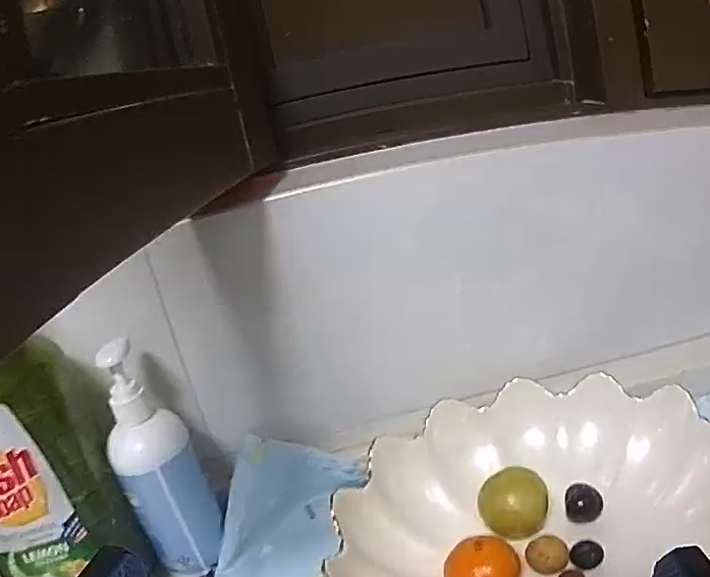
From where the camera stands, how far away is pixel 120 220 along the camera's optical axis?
22.9 cm

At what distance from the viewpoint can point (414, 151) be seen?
0.447 metres

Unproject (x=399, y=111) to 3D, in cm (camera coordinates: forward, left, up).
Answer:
(53.4, -3.7, 15.6)

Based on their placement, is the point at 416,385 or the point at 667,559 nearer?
the point at 667,559

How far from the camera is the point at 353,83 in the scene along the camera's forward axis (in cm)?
54.2

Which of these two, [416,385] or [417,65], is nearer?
[416,385]

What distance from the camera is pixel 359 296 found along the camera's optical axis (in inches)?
17.47

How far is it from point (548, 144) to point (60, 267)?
1.123 ft

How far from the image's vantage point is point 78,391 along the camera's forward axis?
1.254ft

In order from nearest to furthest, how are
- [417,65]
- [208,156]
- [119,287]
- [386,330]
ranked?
[208,156] → [119,287] → [386,330] → [417,65]

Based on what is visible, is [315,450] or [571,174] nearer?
[571,174]

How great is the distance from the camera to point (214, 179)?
0.330 metres

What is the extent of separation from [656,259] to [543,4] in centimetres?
25.8

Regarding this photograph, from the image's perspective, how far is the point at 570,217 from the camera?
0.440 metres

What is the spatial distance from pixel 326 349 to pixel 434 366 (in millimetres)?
83

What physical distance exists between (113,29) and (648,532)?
476 millimetres

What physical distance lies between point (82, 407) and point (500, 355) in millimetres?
307

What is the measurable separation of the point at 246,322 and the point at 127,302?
0.087 m

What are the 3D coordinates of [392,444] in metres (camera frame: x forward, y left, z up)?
(0.426, -0.026, -0.109)

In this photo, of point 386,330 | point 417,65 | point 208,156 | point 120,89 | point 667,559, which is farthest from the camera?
point 417,65

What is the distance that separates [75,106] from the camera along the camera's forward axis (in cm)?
20.5

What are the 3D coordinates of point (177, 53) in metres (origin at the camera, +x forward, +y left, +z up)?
(0.350, 0.107, 0.144)

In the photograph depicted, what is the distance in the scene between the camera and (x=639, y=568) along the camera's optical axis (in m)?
0.331
